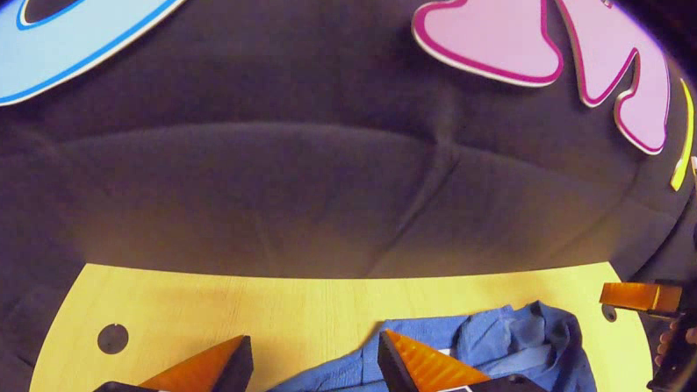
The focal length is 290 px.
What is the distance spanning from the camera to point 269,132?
0.18 m

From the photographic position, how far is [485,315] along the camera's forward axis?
0.32m

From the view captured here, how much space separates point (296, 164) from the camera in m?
0.21

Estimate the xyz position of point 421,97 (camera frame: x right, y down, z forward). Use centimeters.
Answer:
(4.9, -7.5, 17.3)

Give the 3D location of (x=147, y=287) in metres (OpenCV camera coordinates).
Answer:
(-0.300, 0.144, 0.319)

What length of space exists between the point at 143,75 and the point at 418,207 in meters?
0.25

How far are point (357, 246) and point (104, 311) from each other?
400 mm

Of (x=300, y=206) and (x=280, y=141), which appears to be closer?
(x=280, y=141)

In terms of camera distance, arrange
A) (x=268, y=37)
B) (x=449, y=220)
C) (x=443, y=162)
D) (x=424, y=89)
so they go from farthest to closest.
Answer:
(x=449, y=220) → (x=443, y=162) → (x=424, y=89) → (x=268, y=37)

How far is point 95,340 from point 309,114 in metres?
0.45

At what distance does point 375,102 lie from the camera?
173mm

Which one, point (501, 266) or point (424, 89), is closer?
point (424, 89)

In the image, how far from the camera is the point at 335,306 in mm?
337

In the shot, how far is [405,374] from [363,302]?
0.27 metres

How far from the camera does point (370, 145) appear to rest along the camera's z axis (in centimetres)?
19.9

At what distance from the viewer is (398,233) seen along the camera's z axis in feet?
0.95

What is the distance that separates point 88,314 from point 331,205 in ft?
1.41

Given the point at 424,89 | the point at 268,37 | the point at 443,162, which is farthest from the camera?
the point at 443,162

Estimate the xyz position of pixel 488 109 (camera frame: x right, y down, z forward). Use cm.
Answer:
(10.2, -7.5, 17.9)

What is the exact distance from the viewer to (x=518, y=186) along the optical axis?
24.2cm

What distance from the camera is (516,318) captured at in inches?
13.00

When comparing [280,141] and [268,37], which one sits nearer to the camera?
[268,37]

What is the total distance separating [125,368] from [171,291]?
151 mm
